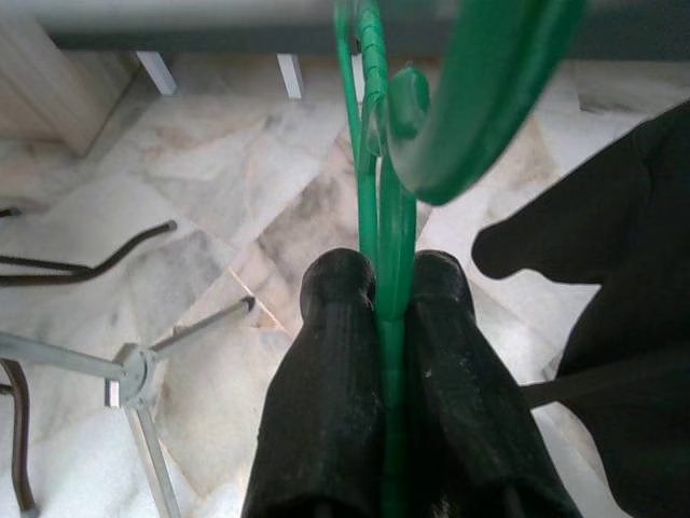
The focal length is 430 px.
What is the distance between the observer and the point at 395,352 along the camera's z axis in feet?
0.24

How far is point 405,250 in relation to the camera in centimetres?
7.7

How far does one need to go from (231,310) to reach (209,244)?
0.663 ft

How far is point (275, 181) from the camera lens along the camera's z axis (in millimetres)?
1006

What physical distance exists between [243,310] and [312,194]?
11.96 inches

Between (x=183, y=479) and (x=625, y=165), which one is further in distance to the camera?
(x=183, y=479)

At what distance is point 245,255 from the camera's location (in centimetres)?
92.5

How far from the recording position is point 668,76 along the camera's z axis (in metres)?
1.00

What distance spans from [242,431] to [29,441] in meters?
0.40

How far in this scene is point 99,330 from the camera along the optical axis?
875mm

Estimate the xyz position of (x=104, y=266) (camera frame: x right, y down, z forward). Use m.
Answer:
(-0.448, 0.010, 0.804)

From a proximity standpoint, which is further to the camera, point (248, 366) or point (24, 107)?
point (24, 107)

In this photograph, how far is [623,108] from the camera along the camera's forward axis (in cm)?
97.4

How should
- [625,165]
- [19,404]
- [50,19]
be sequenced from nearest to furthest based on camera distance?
[625,165] < [19,404] < [50,19]

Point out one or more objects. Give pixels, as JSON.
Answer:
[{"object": "green wire", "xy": [389, 271]}]

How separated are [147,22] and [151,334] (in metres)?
0.64

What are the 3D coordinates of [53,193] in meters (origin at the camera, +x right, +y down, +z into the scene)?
(-0.725, -0.166, 1.072)

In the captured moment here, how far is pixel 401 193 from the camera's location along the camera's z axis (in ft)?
0.25
